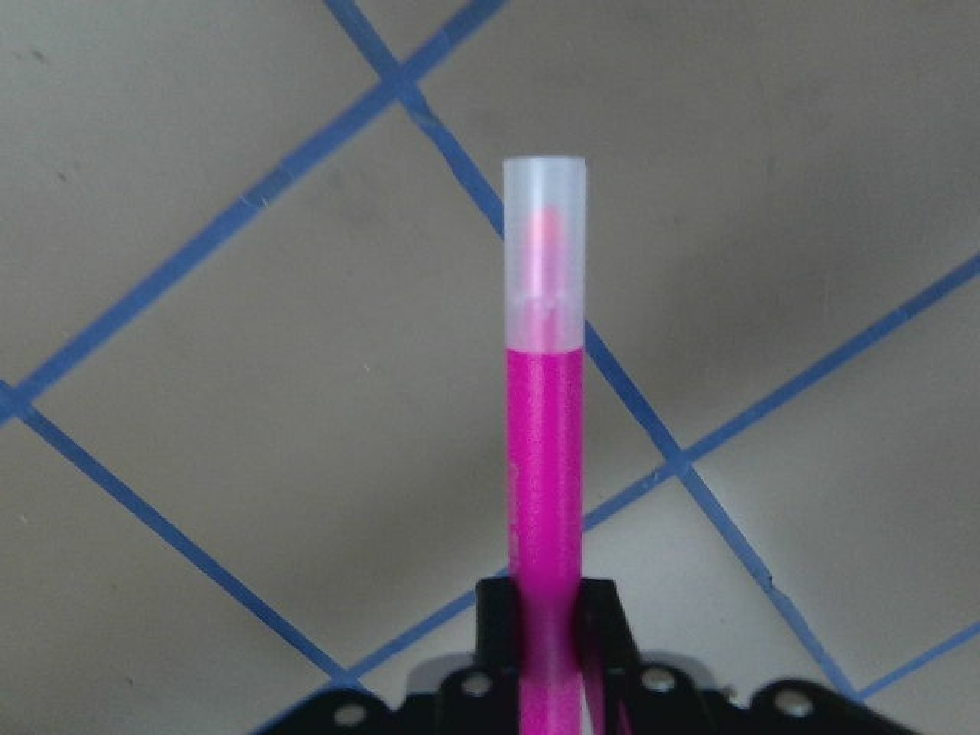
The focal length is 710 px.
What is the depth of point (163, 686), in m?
0.42
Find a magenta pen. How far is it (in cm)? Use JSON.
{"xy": [542, 184], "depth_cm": 13.5}
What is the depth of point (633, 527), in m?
0.41
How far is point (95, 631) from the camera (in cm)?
40.4
